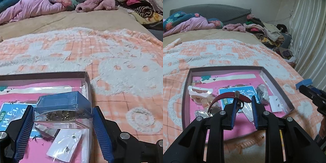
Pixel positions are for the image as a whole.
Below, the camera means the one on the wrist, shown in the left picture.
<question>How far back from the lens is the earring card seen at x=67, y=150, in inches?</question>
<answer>That's 7.6 in.</answer>
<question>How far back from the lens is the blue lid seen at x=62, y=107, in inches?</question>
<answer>That's 3.9 in.</answer>
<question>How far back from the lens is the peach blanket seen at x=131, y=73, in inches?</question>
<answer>That's 14.5 in.</answer>
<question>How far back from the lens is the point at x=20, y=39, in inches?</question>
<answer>That's 26.4 in.</answer>
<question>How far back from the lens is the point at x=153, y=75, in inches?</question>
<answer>That's 13.8 in.</answer>
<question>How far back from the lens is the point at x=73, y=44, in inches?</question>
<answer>That's 22.2 in.</answer>
